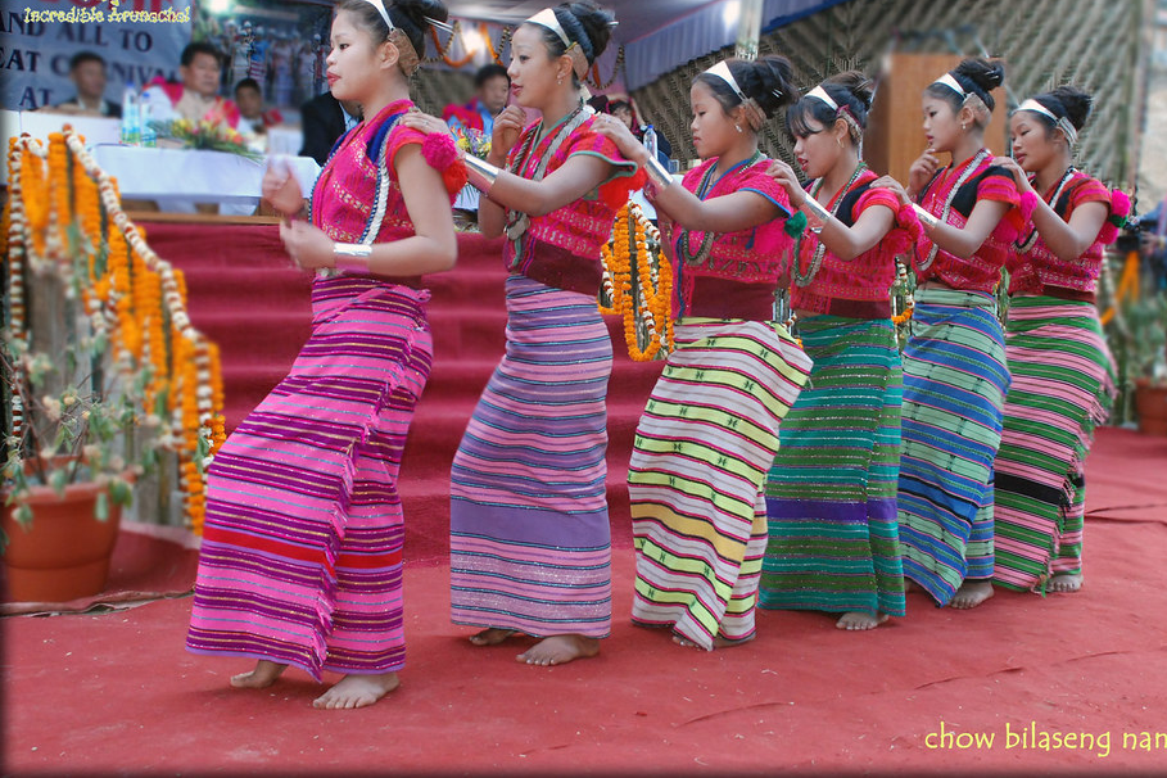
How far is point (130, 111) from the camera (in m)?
4.67
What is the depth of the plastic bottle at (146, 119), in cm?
463.7
